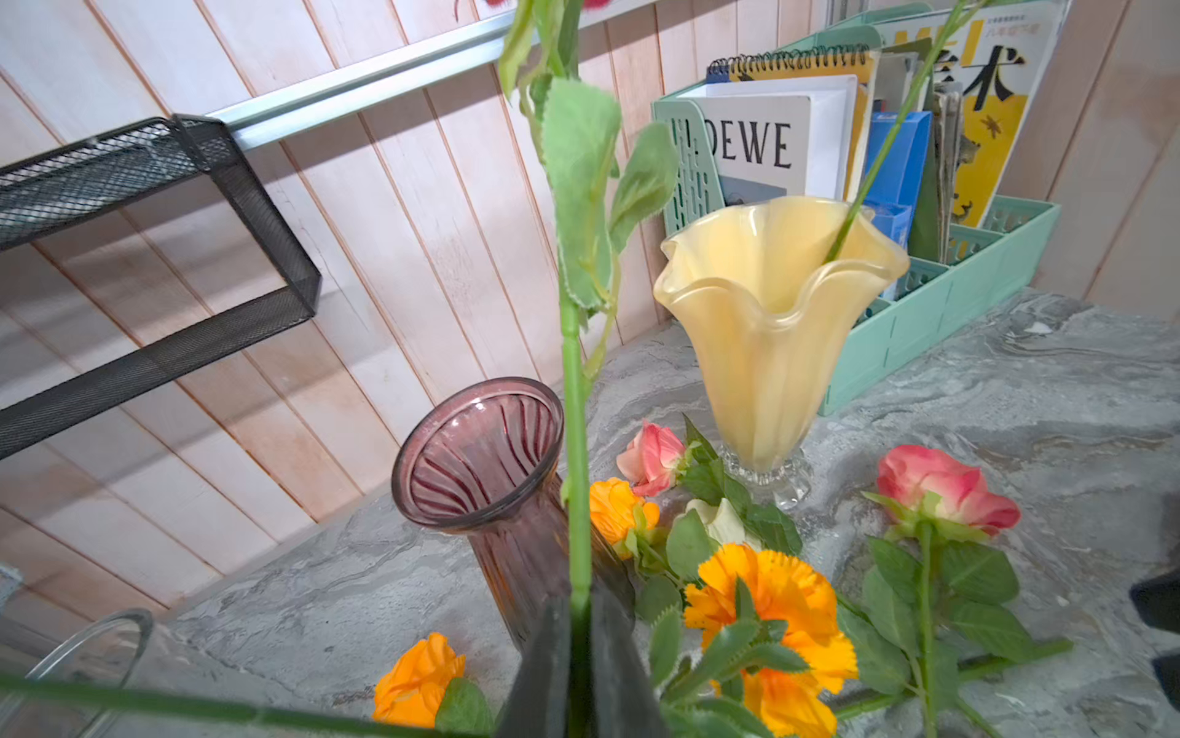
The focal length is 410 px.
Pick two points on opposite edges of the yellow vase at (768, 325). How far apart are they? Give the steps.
Physical size ≈ 12.5 cm
Opposite edges: (666, 267), (835, 364)
Apparent size = √((835 - 666)² + (364 - 267)²) = 195 px
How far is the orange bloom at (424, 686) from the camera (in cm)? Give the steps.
Physical size ≈ 4.1 cm
Opposite edges: (393, 669), (443, 697)
Apparent size = √((443 - 393)² + (697 - 669)²) = 57 px
Depth = focal length · physical size / apparent size = 410 · 4.1 / 57 = 29.5 cm
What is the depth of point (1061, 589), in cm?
28.2
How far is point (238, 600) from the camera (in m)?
0.457
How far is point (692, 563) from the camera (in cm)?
30.7
